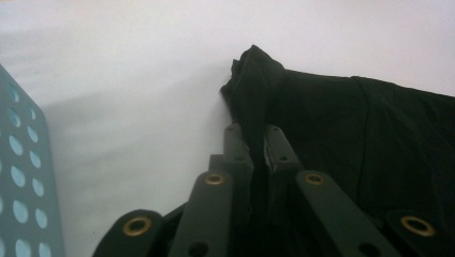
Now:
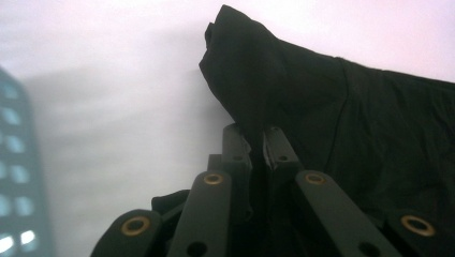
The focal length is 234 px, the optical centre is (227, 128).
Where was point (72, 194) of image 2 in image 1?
[85, 210]
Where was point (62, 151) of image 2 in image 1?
[76, 169]
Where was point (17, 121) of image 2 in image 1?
[37, 138]
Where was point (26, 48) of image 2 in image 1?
[46, 80]
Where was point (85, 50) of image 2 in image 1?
[98, 78]
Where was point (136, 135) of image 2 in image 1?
[147, 150]
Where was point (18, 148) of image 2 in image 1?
[37, 162]
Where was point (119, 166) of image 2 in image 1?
[131, 181]
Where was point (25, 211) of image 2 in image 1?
[40, 222]
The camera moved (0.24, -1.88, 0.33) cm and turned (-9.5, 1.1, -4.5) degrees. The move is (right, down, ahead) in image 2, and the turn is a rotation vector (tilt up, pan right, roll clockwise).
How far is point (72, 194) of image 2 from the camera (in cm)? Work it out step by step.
Same point in image 1: (85, 210)
Lens distortion: small
With the camera's turn undone = (85, 210) rotated by (9.5, -1.1, 4.5) degrees = (80, 158)
Disparity in y = 158 - 194 = -36 px
Pixels from centre = 158 - 128 = 30 px
Depth = (focal length × move down - pixels from centre × move ahead) / disparity = (234 × (-1.88) - 30 × 0.33) / (-36) = (-439.92 - 9.9) / (-36) = -449.82 / (-36) = 12.5 cm
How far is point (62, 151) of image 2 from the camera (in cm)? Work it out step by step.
Same point in image 1: (76, 169)
Lens distortion: small
With the camera's turn undone = (76, 169) rotated by (9.5, -1.1, 4.5) degrees = (70, 118)
Disparity in y = 118 - 151 = -33 px
Pixels from centre = 118 - 128 = -10 px
Depth = (focal length × move down - pixels from centre × move ahead) / disparity = (234 × (-1.88) - (-10) × 0.33) / (-33) = (-439.92 - (-3.3)) / (-33) = -436.62 / (-33) = 13.2 cm
